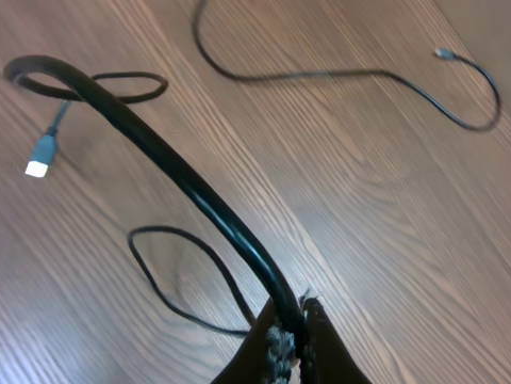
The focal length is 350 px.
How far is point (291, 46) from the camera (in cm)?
45.2
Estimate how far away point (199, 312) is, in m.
0.38
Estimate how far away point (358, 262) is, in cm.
43.2
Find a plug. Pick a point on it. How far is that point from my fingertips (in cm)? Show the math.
Where the fingertips would meet: at (296, 315), depth ≈ 9.5 cm
Plug: at (42, 156), depth ≈ 35.8 cm
Ahead = object depth - fingertip depth = 35.8 - 9.5 = 26.3 cm
Right of the fingertips ≈ -26.9 cm
Down from the fingertips ≈ -7.2 cm
Total distance = √(ahead² + right² + down²) = √(26.3² + (-26.9)² + (-7.2)²) = 38.3 cm
